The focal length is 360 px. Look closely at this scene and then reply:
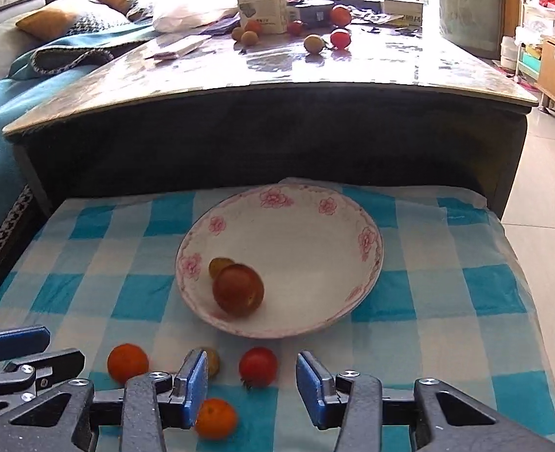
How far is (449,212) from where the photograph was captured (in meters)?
0.355

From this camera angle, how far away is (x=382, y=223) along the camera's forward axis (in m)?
0.364

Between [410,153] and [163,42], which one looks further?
[163,42]

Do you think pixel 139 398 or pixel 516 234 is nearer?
pixel 139 398

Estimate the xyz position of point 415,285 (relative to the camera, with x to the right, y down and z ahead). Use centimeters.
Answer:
(12.4, 5.0, 30.6)

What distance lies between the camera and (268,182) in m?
0.419

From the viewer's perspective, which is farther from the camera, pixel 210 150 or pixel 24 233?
pixel 24 233

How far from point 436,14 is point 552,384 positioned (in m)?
2.789

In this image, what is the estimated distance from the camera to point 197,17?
85.1 centimetres

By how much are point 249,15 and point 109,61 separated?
0.332 metres

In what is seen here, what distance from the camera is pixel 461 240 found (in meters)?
0.335

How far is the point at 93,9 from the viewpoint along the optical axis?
3.685ft

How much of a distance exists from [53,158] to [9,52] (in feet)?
3.117

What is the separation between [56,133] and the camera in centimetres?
38.6

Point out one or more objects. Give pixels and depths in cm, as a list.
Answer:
- red tomato (258, 367): 24.4 cm

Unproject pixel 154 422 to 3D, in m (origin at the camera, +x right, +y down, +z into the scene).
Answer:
(-0.026, 0.041, 0.065)

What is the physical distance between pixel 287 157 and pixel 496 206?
0.263 meters

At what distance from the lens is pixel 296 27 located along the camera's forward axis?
0.560 m
